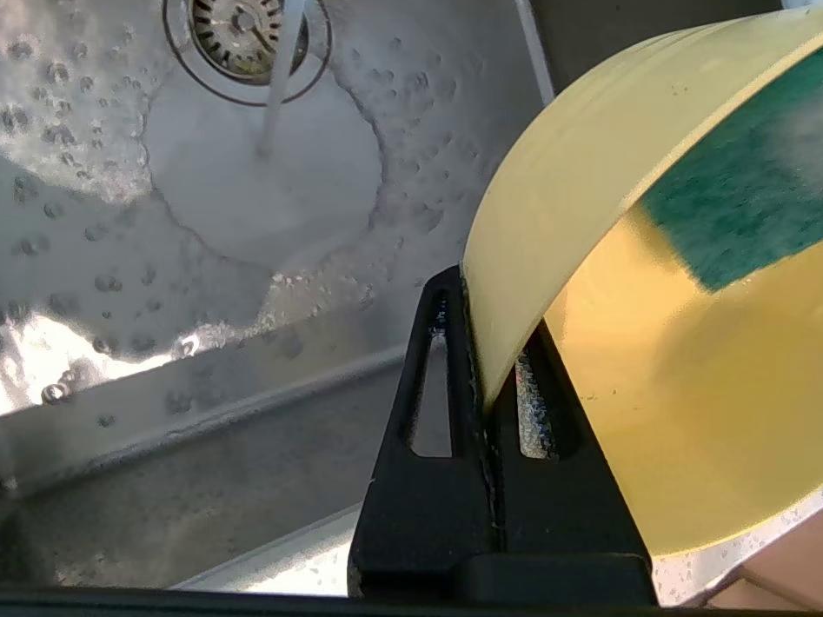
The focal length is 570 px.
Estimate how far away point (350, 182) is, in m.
0.434
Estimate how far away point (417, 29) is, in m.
0.450
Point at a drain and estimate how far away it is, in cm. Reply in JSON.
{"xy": [242, 46], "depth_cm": 41.4}
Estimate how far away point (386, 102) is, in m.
0.444
